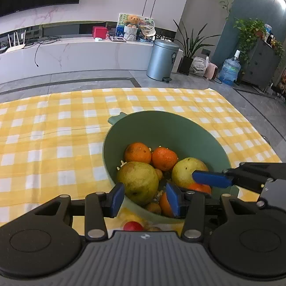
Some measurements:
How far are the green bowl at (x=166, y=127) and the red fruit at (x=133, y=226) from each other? 7.2 inches
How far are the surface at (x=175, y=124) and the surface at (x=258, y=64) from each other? 115.6 inches
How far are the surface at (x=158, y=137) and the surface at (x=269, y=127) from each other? 77.8 inches
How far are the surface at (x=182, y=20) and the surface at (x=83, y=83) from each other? 55.8 inches
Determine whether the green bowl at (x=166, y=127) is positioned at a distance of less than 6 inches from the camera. No
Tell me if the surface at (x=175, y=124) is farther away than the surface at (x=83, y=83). No
